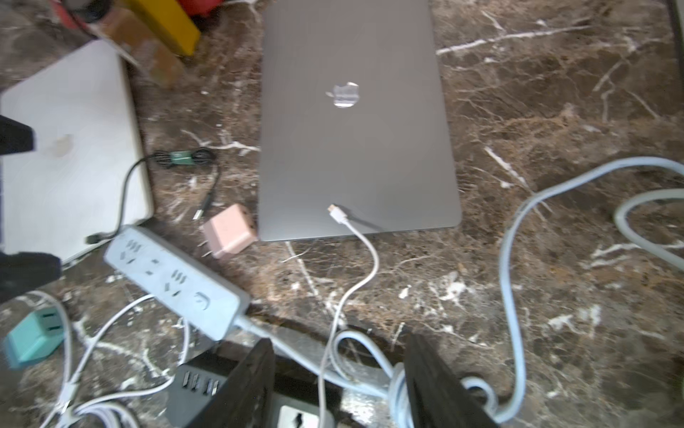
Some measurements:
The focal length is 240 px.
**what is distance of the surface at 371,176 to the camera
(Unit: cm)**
25.6 centimeters

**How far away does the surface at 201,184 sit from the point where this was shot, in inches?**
11.9 inches

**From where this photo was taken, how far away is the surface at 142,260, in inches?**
10.3 inches

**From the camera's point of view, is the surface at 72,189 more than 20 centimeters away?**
yes

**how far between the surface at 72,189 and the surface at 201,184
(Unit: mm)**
178 millimeters

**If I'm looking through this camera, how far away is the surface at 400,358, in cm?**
22.8 centimeters

